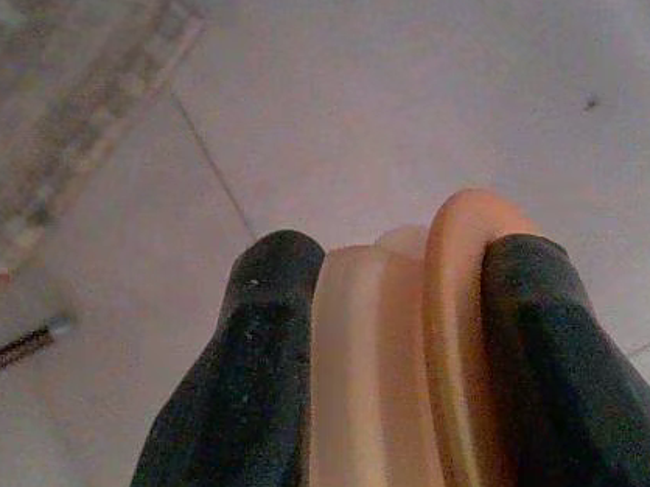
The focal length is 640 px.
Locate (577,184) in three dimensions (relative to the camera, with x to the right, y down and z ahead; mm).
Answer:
(261, -61, 636)

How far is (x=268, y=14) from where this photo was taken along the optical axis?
0.683 meters

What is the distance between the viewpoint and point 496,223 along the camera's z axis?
0.336 feet

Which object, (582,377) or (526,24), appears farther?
(526,24)

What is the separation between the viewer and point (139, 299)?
0.724 metres

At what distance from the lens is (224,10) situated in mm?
690

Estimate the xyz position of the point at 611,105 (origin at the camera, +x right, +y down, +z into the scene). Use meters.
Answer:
(0.293, -0.142, 0.628)

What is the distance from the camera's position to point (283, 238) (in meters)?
0.106

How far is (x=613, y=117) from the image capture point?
62.8 centimetres

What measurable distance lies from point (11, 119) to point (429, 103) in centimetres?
47.5

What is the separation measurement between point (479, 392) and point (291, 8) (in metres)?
0.665

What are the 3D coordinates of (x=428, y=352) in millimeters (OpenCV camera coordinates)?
(13, 14, 80)

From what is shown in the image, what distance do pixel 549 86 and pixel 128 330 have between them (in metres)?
0.534

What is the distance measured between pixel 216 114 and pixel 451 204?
0.626m

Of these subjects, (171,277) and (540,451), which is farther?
(171,277)

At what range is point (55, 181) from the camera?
727 mm

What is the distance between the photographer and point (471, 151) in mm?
654

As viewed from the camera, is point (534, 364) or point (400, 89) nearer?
point (534, 364)

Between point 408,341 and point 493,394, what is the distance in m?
0.016

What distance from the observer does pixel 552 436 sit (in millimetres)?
61

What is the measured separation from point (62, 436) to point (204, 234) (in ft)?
0.979
